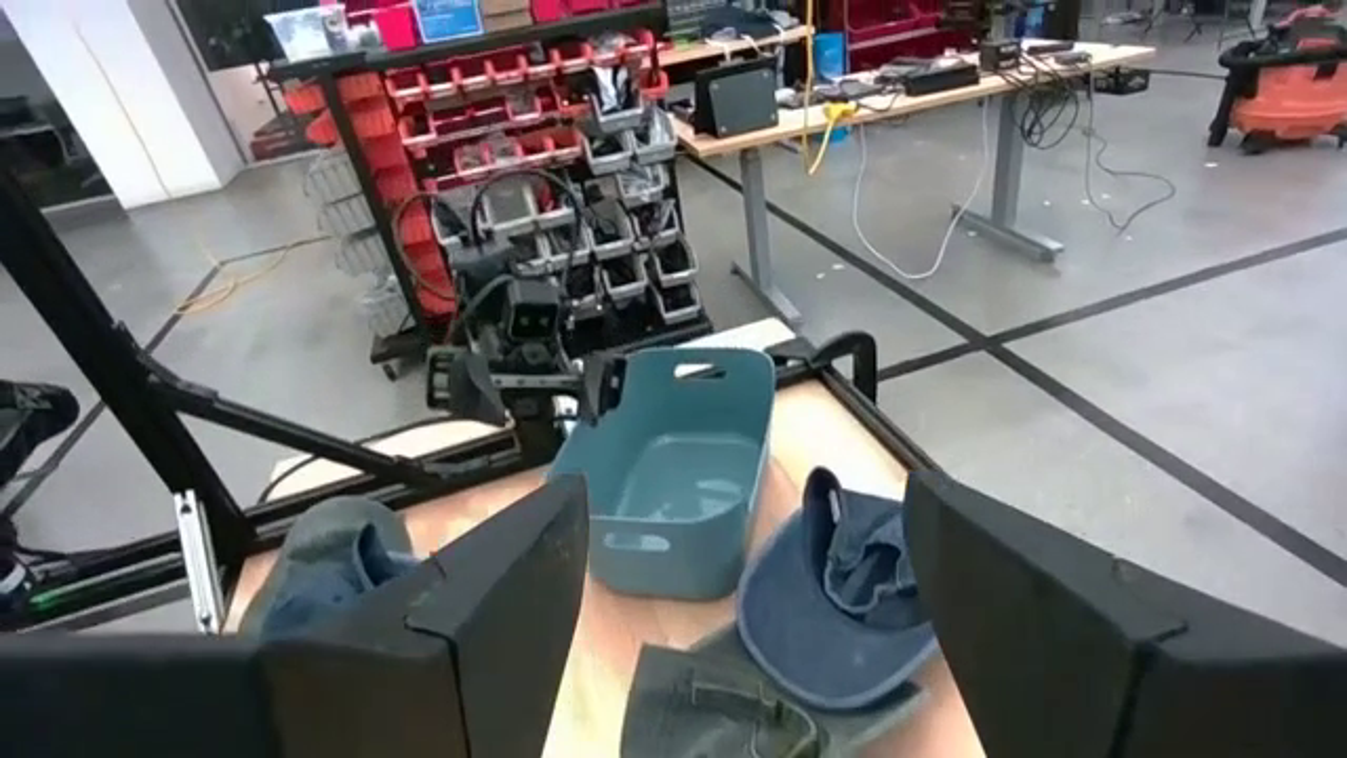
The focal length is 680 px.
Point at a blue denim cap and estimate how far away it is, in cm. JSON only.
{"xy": [834, 622], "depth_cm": 56.5}
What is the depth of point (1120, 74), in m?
2.691
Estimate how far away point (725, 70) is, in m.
2.338
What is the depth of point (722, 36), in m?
4.642
